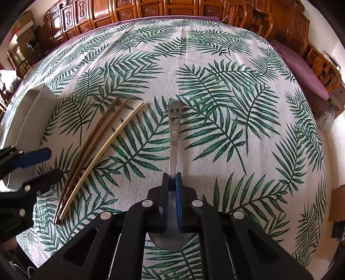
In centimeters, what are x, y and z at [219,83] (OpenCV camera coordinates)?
(7.1, -9.2, 17.5)

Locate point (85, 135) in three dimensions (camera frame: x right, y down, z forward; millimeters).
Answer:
(-115, -13, 151)

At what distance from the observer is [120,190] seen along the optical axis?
125mm

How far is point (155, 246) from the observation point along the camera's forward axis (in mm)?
103

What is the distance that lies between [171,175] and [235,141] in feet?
0.269

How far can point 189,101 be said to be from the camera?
0.162 metres

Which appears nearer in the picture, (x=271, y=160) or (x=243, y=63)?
(x=271, y=160)

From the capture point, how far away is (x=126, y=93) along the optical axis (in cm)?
17.3

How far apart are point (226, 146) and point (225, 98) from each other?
7.1 cm

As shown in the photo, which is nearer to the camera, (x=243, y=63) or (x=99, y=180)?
(x=99, y=180)

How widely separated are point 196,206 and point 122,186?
8.3 centimetres

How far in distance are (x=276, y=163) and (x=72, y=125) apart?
288 millimetres

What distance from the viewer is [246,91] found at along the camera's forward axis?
0.554ft

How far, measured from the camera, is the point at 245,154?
0.442ft

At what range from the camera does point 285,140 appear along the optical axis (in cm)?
13.9

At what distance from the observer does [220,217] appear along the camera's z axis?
7.1cm

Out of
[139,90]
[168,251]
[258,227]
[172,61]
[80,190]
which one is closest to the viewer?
[258,227]
